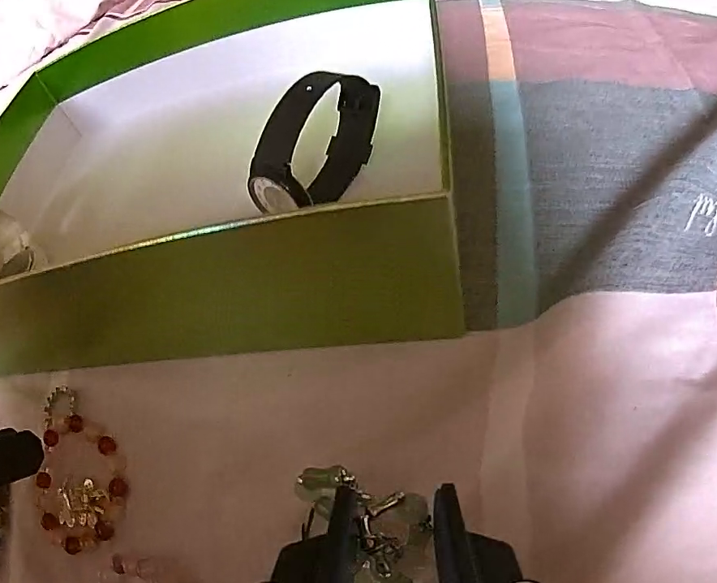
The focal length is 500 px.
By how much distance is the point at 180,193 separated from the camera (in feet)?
0.84

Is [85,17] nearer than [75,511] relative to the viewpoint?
No

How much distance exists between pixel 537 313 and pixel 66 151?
338mm

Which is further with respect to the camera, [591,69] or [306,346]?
[591,69]

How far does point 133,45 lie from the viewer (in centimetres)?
27.2

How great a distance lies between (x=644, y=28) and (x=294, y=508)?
13.81 inches

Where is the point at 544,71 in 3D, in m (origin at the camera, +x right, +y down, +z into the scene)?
(0.101, -0.129, 0.251)

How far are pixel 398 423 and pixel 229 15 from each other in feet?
0.82

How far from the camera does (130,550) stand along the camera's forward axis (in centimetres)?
15.6

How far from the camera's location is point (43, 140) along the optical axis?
293 millimetres

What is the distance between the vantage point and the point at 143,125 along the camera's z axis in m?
0.31

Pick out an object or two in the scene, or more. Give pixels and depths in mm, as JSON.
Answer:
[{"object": "box", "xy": [212, 326], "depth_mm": 172}]

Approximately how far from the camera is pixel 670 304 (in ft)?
0.53

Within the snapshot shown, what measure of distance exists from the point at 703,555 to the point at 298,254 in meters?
0.15

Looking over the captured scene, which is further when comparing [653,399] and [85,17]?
[85,17]

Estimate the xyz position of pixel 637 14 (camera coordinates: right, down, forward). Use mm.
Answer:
(190, -210, 279)

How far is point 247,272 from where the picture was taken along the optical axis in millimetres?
144

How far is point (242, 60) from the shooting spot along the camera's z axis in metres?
0.29
